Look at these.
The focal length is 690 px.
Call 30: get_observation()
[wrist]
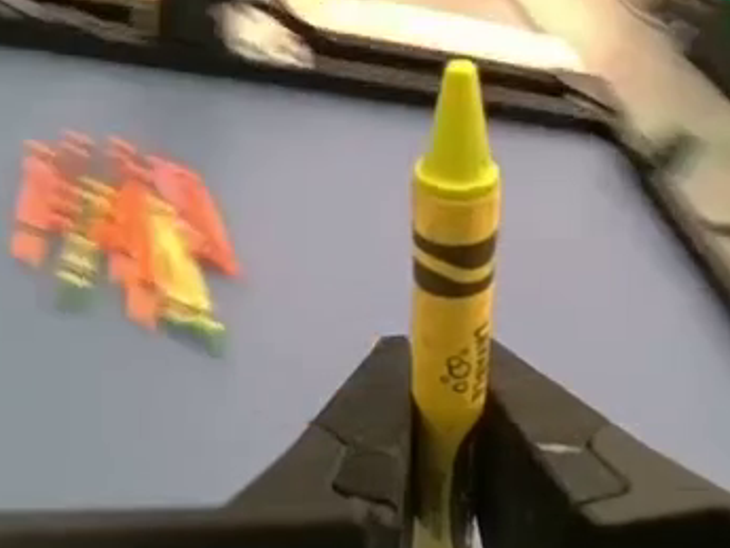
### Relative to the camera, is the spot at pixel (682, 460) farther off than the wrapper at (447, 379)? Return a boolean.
true

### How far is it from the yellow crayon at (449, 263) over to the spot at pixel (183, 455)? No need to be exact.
25 centimeters

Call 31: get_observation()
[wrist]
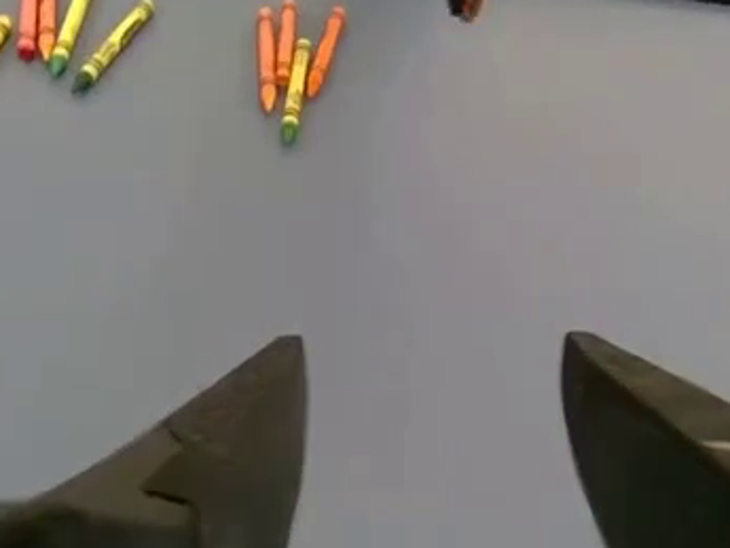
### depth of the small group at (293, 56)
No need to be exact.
40 centimeters

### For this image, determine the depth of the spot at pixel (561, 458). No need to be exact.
28 centimeters

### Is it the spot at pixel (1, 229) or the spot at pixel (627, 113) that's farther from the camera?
the spot at pixel (627, 113)

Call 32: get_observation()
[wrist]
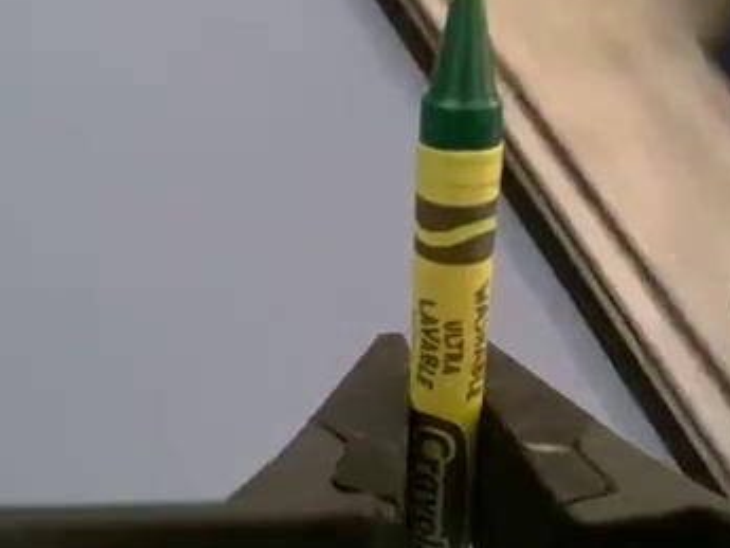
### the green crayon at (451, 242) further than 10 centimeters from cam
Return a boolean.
false

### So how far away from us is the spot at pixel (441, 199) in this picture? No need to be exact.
7 centimeters

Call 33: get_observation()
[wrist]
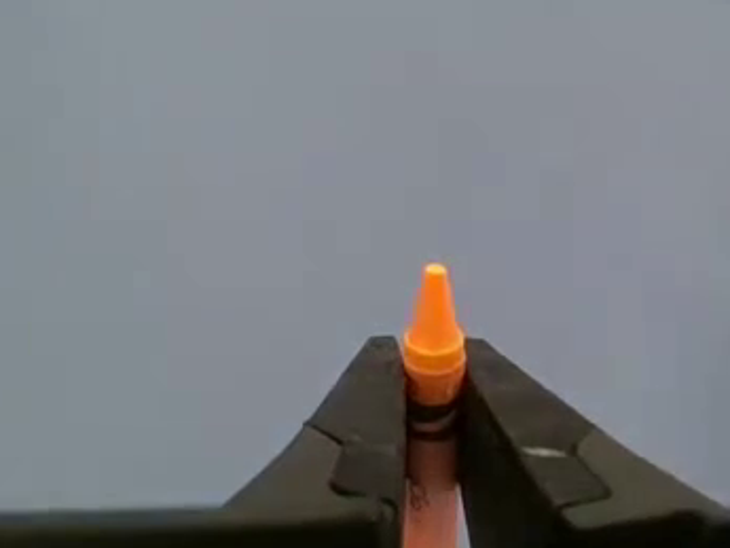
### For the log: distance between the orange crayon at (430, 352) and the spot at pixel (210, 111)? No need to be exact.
27 centimeters

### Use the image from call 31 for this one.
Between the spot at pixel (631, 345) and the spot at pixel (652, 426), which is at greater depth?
the spot at pixel (631, 345)

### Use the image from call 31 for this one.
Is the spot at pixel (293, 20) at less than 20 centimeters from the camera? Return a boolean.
false

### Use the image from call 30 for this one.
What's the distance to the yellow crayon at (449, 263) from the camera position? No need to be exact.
7 centimeters

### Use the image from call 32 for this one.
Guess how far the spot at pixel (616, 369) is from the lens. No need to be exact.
41 centimeters

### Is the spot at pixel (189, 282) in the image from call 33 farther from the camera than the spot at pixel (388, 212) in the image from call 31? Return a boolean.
false

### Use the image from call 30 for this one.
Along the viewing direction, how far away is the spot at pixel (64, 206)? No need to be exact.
36 centimeters

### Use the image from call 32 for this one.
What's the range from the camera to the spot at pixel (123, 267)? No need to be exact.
31 centimeters

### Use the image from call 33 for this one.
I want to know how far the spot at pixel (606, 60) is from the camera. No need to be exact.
37 centimeters

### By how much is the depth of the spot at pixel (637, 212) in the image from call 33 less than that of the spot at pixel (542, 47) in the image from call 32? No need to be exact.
181 centimeters

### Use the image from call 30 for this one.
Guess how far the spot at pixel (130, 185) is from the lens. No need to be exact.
39 centimeters

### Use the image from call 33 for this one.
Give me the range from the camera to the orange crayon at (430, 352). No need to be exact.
9 centimeters

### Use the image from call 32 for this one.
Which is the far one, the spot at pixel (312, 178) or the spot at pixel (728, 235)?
the spot at pixel (728, 235)

